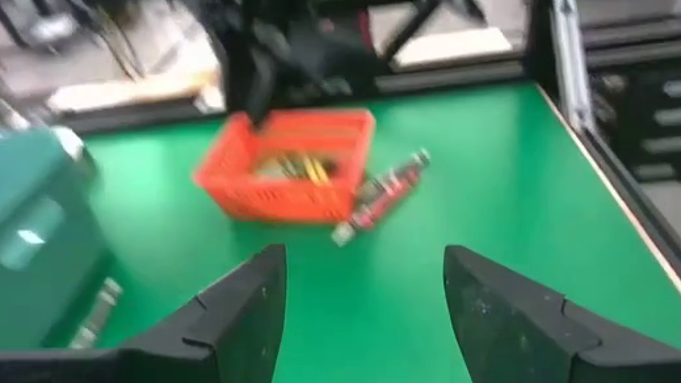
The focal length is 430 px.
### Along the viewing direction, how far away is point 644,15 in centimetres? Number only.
244.9

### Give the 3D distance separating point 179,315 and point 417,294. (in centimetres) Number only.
27.5

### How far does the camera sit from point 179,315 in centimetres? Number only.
6.7

